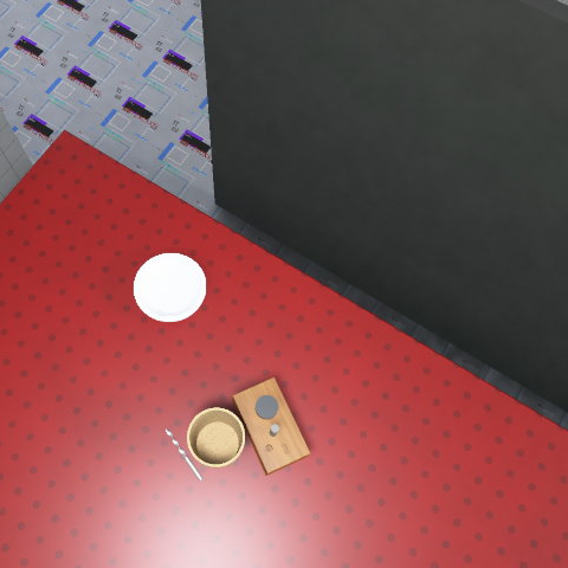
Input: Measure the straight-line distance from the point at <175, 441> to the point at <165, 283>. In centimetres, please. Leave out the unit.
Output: 17.2
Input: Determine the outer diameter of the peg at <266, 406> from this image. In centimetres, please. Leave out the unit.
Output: 2.3
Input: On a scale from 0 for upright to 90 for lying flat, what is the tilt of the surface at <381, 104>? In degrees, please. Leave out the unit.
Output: 0
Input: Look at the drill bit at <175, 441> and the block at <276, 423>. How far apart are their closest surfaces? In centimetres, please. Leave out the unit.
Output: 5.8
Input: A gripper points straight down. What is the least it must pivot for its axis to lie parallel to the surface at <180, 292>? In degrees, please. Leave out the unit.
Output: 90
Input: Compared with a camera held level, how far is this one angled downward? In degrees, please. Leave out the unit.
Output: 69
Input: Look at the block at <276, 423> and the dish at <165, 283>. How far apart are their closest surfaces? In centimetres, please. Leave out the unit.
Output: 9.9
